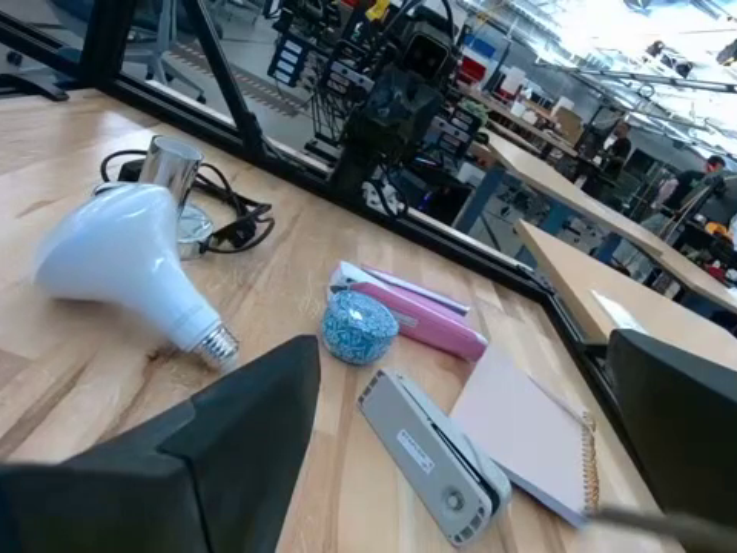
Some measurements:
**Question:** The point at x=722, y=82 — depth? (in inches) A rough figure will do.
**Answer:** 161 inches

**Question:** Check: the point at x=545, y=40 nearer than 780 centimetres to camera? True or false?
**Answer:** true

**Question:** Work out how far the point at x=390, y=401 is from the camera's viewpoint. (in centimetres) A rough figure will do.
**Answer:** 36 centimetres

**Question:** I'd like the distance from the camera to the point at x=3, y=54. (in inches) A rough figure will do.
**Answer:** 27 inches

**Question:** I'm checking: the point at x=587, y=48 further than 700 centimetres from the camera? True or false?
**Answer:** false

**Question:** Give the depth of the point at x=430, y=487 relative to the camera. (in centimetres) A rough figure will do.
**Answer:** 32 centimetres

